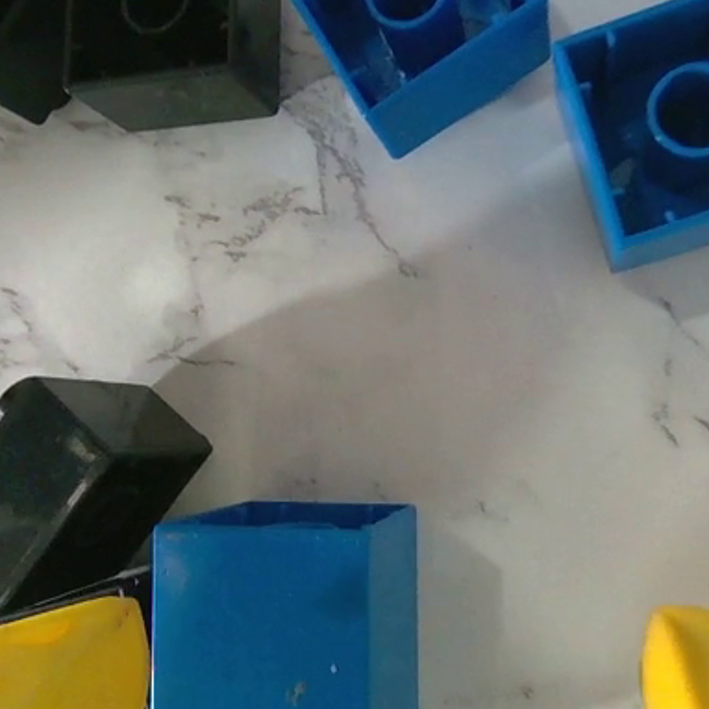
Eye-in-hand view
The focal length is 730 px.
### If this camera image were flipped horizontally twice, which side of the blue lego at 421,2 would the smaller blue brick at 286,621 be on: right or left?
left

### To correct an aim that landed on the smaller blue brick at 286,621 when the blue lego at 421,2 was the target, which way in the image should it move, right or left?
right

